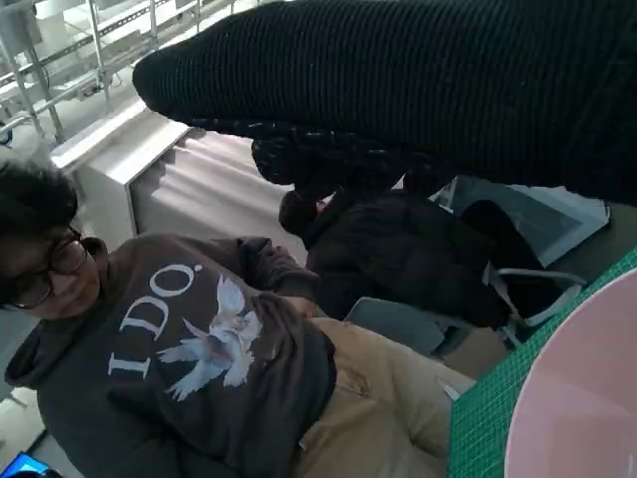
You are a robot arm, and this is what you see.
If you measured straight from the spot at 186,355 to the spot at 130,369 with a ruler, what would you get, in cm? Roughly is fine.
8
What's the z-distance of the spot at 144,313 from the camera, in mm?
617
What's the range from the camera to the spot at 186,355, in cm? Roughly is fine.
60
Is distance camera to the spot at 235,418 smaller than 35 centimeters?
no
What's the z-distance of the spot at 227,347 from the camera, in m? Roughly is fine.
0.62
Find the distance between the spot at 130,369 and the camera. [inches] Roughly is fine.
23
